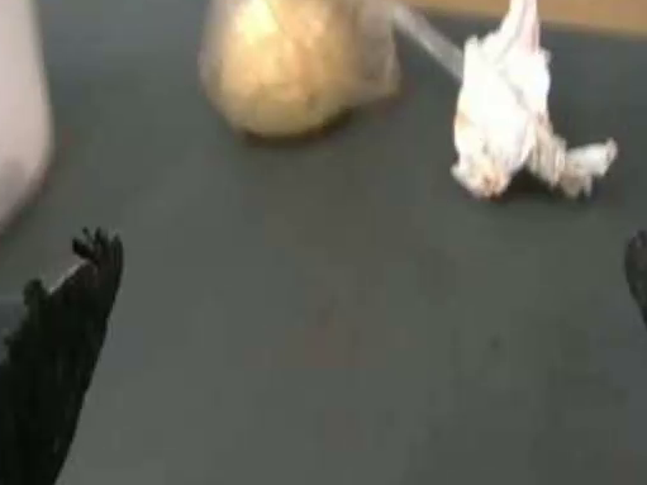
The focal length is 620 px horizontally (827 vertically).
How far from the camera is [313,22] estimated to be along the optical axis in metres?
0.313

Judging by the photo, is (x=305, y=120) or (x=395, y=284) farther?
(x=305, y=120)

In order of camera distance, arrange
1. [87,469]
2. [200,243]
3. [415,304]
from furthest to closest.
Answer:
[200,243] → [415,304] → [87,469]

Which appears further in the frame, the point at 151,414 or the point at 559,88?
the point at 559,88

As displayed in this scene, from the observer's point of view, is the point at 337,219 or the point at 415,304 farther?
the point at 337,219

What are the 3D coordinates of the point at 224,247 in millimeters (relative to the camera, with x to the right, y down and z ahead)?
(-45, 2, 281)

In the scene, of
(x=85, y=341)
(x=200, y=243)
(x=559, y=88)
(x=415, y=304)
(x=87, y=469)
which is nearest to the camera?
(x=85, y=341)

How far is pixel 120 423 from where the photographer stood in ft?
0.725

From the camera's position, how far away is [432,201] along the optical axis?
0.939ft

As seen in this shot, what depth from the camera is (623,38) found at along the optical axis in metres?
0.372

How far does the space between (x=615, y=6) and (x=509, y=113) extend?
7.57 inches

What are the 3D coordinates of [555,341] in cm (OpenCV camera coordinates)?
(8.5, 2.7, 22.5)

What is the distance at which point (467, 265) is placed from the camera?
10.07 inches

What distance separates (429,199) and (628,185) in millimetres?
90

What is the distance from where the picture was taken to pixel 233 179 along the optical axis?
31.5 cm

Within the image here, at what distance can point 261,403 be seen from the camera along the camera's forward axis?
0.723 feet

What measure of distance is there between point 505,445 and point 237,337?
10.6 centimetres

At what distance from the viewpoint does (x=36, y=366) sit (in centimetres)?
9.0

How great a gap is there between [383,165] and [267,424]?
0.434 ft

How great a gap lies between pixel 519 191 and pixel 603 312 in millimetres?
67

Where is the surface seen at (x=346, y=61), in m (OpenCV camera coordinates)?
(0.012, -0.070, 0.319)

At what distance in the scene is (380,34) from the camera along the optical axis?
13.01 inches

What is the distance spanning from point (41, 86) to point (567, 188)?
27.2 centimetres
